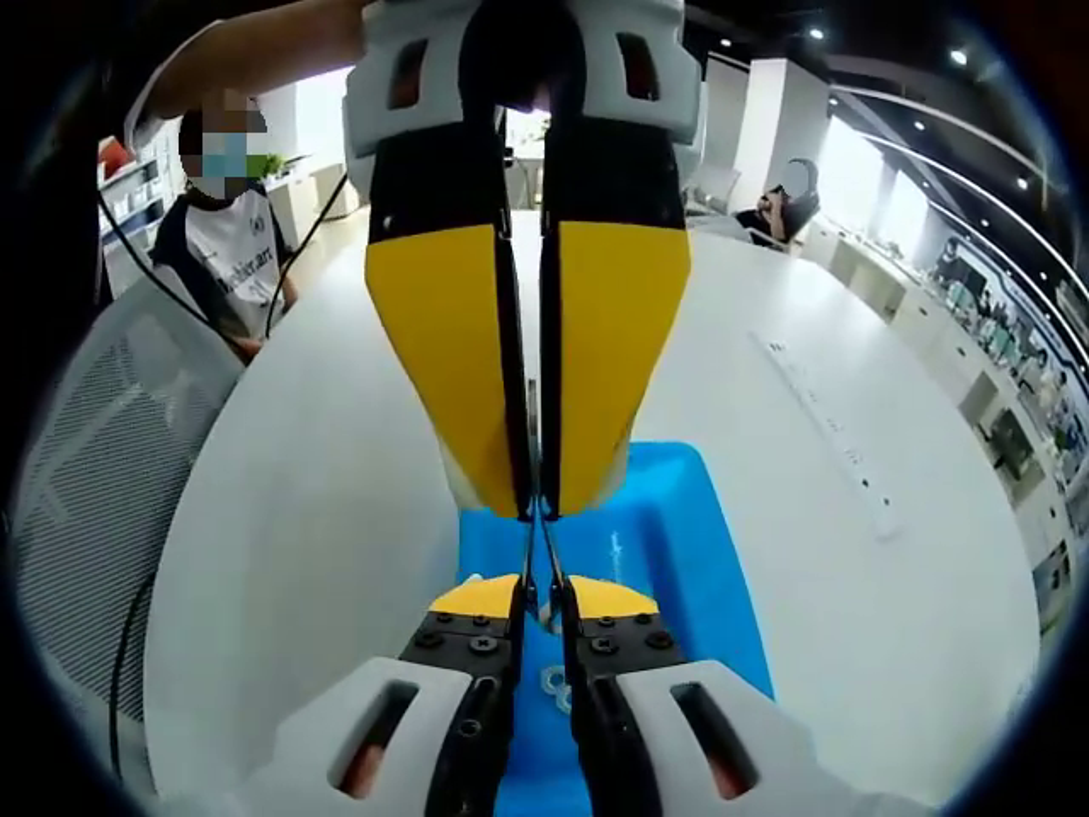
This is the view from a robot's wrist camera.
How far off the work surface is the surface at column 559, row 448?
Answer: It's 0.143 m up.
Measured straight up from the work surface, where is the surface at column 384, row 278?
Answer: Its height is 0.166 m.
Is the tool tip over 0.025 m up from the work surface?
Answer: yes
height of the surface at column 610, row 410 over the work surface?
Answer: Its height is 0.150 m.
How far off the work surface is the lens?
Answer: It's 0.188 m up.
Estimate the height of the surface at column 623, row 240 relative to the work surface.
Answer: It's 0.172 m up.
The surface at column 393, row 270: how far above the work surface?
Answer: It's 0.167 m up.
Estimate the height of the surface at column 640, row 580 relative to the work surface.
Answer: It's 0.000 m up.
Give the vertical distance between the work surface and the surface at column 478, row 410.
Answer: Its height is 0.149 m.
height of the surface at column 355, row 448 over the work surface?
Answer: It's 0.000 m up.
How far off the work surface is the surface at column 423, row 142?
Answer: Its height is 0.186 m.
